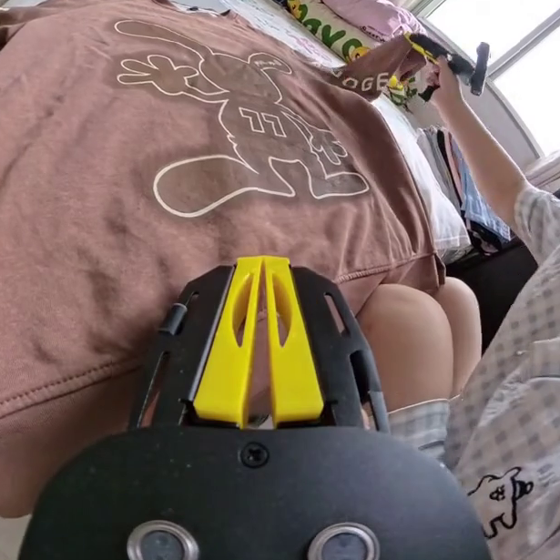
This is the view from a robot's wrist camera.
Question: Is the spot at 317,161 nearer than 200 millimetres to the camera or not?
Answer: No

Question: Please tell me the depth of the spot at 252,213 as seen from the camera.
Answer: Roughly 266 millimetres

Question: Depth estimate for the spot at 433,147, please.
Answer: Roughly 970 millimetres

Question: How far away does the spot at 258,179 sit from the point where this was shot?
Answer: Roughly 295 millimetres

